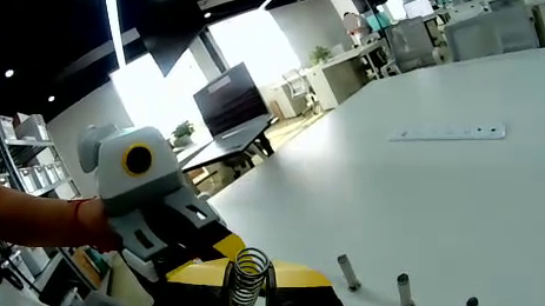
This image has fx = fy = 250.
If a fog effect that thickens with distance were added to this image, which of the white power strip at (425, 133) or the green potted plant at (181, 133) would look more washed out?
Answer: the green potted plant
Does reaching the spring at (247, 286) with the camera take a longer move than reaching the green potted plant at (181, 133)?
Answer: no
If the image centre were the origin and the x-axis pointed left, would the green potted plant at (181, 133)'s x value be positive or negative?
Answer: positive
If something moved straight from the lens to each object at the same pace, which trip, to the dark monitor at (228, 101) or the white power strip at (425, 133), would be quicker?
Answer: the white power strip
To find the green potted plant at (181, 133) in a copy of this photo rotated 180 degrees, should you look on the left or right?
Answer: right
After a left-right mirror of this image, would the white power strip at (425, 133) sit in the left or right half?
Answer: left
